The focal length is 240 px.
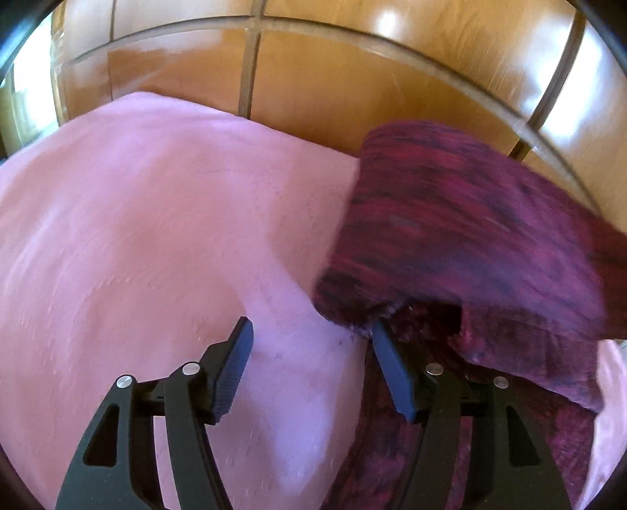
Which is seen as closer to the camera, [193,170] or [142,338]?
[142,338]

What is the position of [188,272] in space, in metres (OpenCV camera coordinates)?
(-0.086, 0.007, 0.149)

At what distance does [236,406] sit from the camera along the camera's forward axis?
0.370 ft

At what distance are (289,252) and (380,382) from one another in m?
0.113

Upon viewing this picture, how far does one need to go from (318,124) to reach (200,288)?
30.3 cm

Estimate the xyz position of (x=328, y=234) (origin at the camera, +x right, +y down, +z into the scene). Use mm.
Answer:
(12, -23, 200)

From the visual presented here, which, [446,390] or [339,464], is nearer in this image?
[446,390]

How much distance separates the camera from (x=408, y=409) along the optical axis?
6.4 centimetres

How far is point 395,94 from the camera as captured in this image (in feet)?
0.835

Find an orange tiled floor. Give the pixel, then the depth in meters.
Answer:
[352, 98], 0.281 meters

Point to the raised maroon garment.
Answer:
(470,235)

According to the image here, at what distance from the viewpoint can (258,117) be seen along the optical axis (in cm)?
34.3

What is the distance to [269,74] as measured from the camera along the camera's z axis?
281 millimetres

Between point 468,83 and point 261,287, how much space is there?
1.142 ft

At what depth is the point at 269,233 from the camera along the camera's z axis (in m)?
0.186

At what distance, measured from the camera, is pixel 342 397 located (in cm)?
13.1

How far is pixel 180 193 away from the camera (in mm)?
188

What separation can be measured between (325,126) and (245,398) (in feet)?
1.176

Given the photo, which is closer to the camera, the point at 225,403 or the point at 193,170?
the point at 225,403
